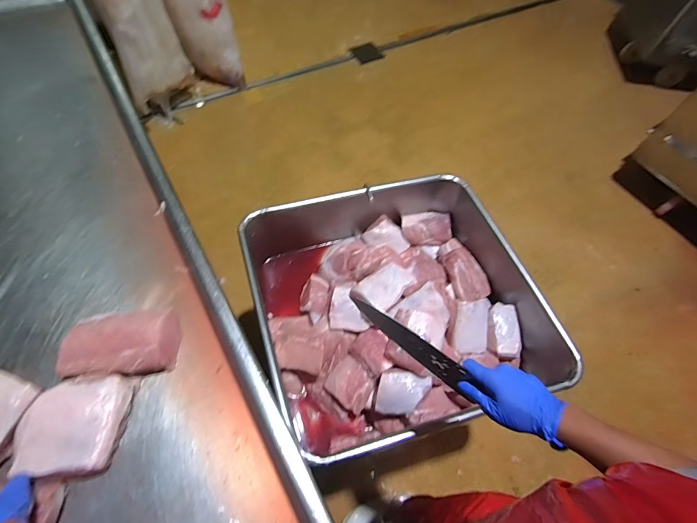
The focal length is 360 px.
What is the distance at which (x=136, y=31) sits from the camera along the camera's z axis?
179.9 cm

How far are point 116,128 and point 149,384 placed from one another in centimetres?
66.5

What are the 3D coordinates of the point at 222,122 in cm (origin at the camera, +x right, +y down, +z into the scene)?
(-80.0, -89.0, 232.9)

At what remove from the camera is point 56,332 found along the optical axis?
0.69m

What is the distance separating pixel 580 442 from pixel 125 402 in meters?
0.68

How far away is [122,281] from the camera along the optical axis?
2.496ft

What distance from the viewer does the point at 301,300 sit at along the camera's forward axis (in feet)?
3.68

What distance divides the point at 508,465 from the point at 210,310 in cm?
132.2

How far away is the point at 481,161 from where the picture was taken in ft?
6.99

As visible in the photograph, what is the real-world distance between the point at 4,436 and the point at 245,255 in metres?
0.54

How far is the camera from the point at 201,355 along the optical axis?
0.68m

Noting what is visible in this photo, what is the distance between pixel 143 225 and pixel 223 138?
5.511 ft

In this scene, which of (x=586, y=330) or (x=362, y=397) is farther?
(x=586, y=330)

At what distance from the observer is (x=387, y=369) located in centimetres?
90.7

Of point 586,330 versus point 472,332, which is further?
point 586,330

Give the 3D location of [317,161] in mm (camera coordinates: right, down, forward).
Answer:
(-171, -560, 2030)

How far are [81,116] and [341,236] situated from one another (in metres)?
0.79

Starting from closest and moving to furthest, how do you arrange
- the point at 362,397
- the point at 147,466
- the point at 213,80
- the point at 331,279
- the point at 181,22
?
the point at 147,466 < the point at 362,397 < the point at 331,279 < the point at 181,22 < the point at 213,80

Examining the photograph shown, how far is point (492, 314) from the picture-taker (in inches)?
39.19

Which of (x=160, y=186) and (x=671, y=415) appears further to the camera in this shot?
(x=671, y=415)

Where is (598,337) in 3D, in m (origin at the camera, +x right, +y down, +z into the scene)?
(1.252, 0.377, 1.823)

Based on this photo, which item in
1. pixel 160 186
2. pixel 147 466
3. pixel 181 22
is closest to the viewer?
pixel 147 466

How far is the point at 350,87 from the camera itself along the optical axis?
2.24 meters
